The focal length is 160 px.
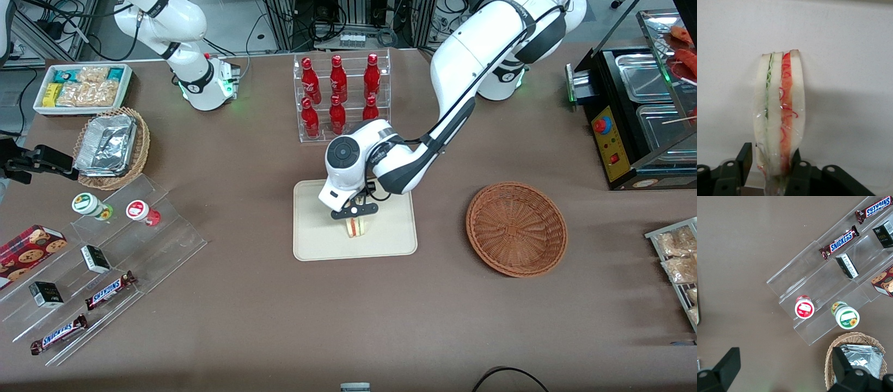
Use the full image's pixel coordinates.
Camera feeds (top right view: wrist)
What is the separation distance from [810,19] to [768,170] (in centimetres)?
17.0

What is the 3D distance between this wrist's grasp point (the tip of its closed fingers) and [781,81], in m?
0.07

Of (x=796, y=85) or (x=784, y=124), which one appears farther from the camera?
(x=796, y=85)

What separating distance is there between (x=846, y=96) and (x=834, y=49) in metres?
0.06

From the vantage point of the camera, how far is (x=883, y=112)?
0.22m

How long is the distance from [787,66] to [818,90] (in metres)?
0.06

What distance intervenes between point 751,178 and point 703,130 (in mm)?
102

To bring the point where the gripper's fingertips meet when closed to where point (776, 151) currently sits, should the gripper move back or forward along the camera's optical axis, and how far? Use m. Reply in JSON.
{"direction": "back", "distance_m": 0.032}

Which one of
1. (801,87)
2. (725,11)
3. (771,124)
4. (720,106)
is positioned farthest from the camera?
(720,106)

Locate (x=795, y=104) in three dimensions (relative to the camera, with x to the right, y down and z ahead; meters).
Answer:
(0.000, 0.006, 0.151)

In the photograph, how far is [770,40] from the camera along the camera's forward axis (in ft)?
0.64

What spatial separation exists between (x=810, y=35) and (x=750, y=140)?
163 millimetres

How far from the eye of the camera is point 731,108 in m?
0.21

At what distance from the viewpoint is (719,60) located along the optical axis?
0.20 m

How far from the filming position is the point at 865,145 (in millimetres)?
229

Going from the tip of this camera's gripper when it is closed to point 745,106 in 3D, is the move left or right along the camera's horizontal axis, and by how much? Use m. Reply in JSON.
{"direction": "left", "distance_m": 0.044}

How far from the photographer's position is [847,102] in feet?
0.70

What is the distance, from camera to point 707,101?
21.0cm

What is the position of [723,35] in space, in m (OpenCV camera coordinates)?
(-0.089, -0.078, 0.191)

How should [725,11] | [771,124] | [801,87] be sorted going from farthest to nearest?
[725,11]
[801,87]
[771,124]

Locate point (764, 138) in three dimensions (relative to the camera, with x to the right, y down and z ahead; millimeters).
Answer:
(-26, 35, 134)

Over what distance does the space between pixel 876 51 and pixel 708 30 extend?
0.682ft

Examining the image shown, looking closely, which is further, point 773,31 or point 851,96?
point 851,96

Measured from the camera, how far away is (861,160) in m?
0.23

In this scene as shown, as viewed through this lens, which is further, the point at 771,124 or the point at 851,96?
the point at 851,96

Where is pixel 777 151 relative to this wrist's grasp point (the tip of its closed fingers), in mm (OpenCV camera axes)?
(10, -10, -32)

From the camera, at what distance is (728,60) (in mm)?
198
